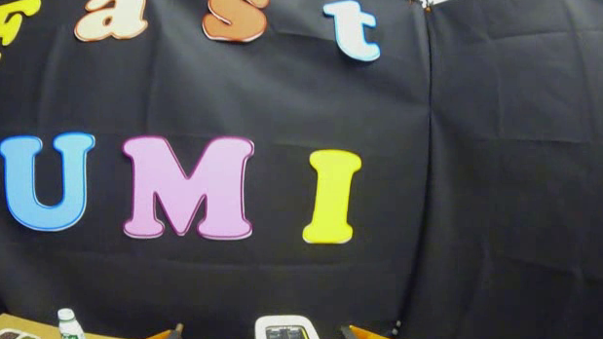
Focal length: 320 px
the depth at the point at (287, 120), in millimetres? About 913 mm from the camera.
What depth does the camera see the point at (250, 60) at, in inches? Depth: 34.8 in.
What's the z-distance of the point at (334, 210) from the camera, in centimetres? About 94.2 cm.
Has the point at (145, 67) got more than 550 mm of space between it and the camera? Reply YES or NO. YES
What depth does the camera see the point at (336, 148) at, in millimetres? About 959 mm.
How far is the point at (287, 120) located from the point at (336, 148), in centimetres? It's about 17.8 cm.
